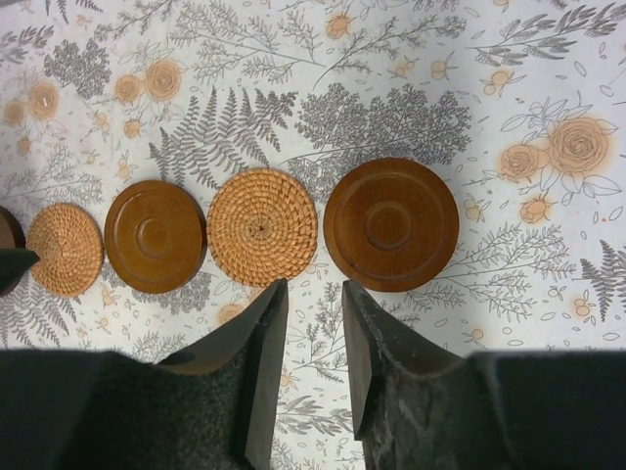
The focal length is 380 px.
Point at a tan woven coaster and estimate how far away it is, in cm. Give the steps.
Pixel: (261, 227)
Endpoints: (207, 228), (317, 228)
Size in pixels = 317 - 207 = 110 px
Actual size ~ 10.4 cm
Depth = focal length * actual size / size in pixels = 380 * 10.4 / 110 = 35.9 cm
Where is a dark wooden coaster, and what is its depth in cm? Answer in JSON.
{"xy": [12, 234], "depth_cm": 40.4}
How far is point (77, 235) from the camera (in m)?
0.391
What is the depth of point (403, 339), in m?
0.087
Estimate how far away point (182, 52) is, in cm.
36.1
